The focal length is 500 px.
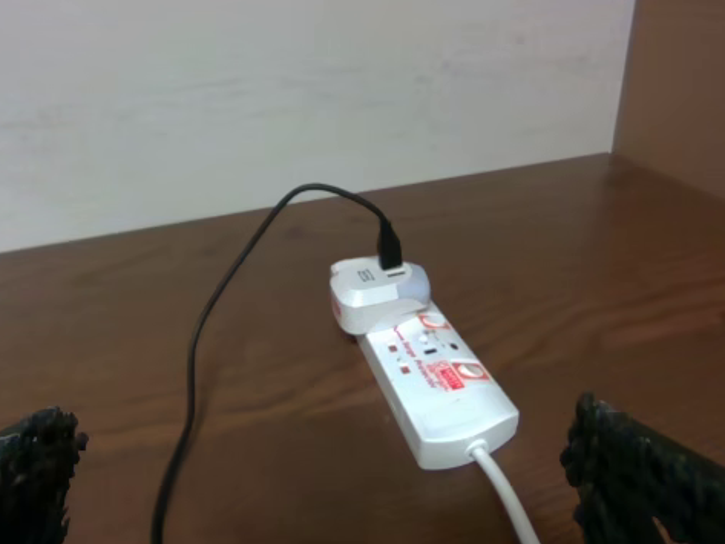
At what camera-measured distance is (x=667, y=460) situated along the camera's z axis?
0.074 m

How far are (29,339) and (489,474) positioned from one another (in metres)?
0.375

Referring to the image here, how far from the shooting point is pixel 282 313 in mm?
414

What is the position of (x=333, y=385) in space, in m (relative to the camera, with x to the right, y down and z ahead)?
(-0.021, 0.078, 0.341)

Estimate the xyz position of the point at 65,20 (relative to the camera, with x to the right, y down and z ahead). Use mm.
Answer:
(-292, -248, 456)

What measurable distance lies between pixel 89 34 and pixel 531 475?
1.766ft

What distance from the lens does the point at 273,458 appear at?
0.290 metres

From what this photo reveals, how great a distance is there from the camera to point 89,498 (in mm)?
267

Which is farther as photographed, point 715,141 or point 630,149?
point 630,149

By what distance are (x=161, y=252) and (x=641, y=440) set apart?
0.511 meters

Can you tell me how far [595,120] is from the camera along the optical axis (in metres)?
0.694

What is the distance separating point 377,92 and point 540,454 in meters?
0.438

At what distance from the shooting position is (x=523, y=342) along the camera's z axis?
14.90 inches

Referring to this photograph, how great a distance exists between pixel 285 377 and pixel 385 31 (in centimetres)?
40.9

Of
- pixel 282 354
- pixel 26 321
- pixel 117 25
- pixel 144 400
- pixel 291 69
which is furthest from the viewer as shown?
pixel 291 69

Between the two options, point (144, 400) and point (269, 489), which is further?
point (144, 400)

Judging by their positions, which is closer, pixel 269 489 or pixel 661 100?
pixel 269 489

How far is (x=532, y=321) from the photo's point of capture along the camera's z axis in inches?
15.75

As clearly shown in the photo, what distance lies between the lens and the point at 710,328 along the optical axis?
387mm

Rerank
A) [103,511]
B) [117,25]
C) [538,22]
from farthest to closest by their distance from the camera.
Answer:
[538,22] → [117,25] → [103,511]

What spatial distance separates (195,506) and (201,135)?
41.2 centimetres

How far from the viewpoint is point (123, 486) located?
0.274 meters

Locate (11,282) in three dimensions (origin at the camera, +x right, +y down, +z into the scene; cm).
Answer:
(-36.2, 1.1, 47.5)
